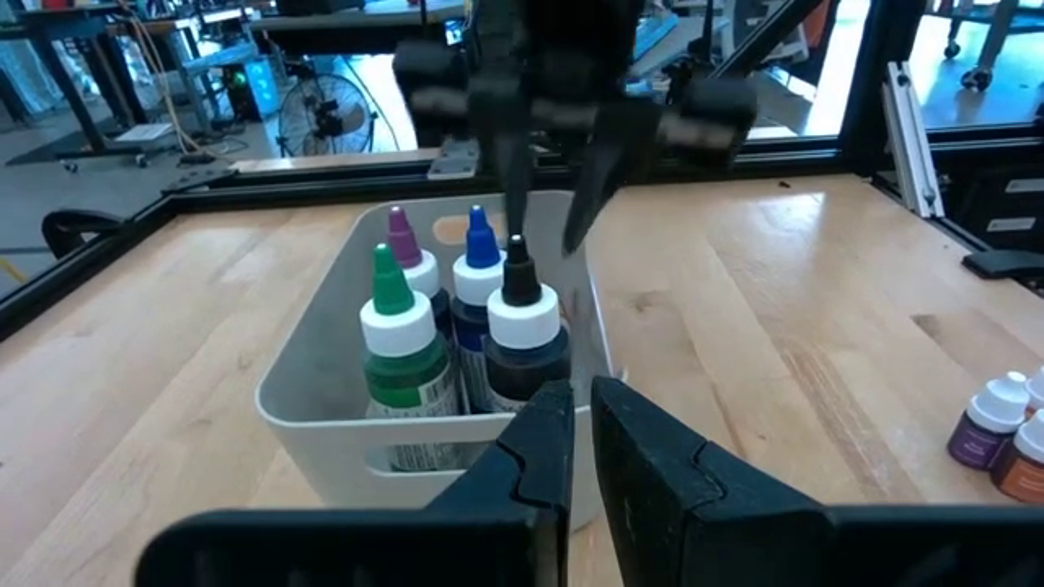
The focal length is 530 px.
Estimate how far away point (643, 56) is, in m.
0.79
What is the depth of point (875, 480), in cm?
23.6
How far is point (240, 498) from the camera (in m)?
0.25
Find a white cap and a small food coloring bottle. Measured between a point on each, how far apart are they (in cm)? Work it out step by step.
White cap: at (524, 325), depth ≈ 19.1 cm
Small food coloring bottle: at (995, 414), depth ≈ 22.2 cm
Gap in the image plane ≈ 20.4 cm
Depth gap = 22.2 - 19.1 = 3.1 cm
Total distance = sqrt(gap in the image plane^2 + depth gap^2) = sqrt(20.4^2 + 3.1^2) = 20.6 cm
